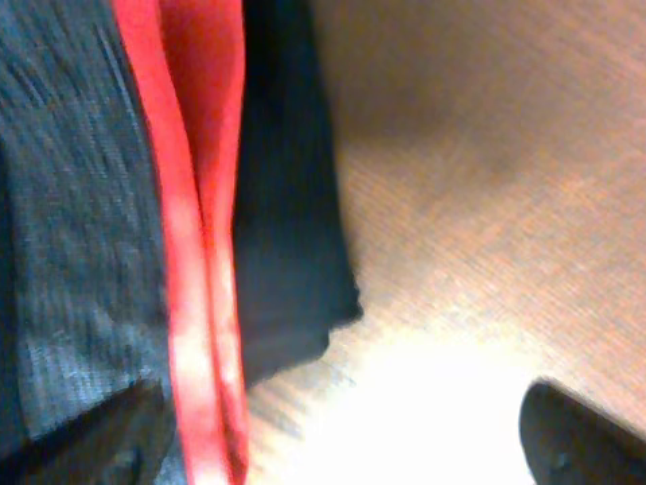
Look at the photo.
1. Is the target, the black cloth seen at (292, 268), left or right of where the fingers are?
left
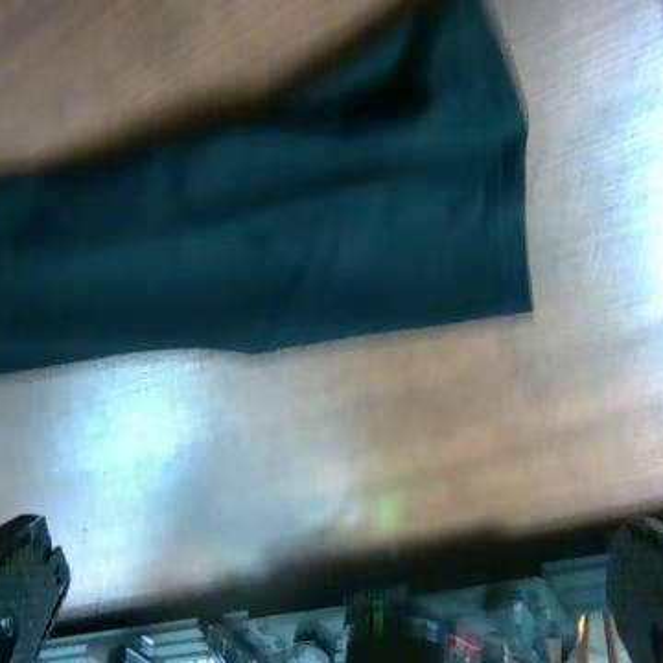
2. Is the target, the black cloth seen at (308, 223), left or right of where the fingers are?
left
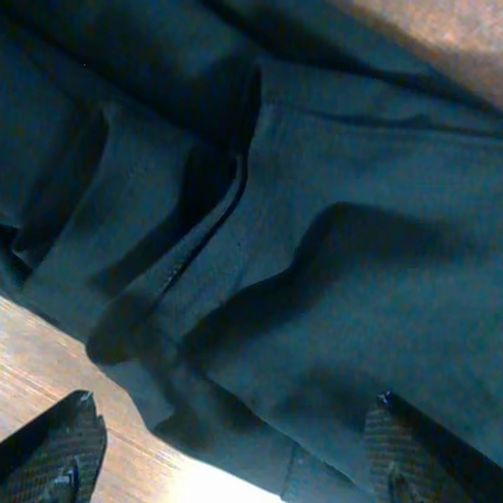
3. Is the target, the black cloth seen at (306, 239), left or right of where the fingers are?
right
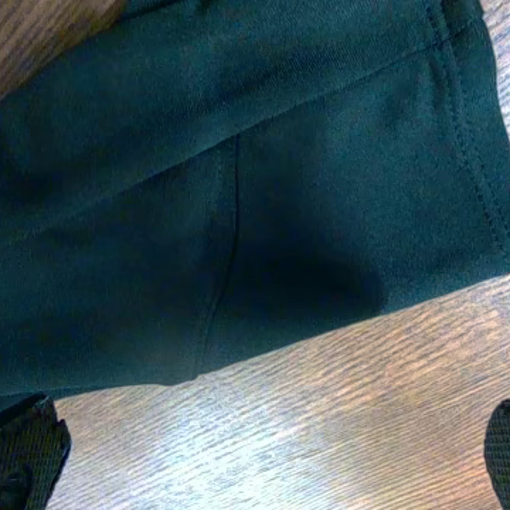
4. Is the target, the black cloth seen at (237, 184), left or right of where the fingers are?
left
